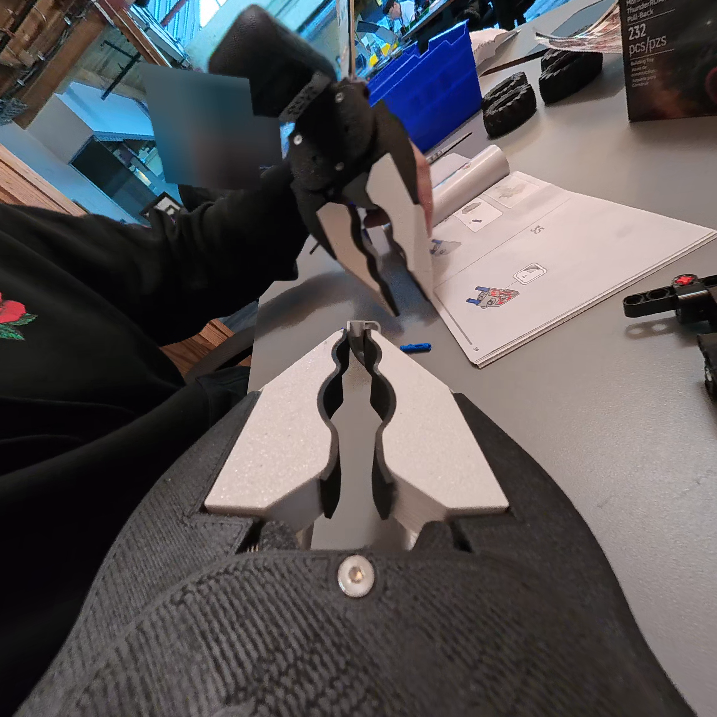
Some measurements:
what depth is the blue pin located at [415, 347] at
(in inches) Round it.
9 in
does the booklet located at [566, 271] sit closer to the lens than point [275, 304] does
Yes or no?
yes
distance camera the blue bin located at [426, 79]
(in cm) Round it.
45 cm
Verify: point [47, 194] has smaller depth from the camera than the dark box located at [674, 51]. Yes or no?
no
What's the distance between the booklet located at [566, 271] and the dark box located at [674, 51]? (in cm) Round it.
15 cm
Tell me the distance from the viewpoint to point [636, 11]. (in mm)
200 mm
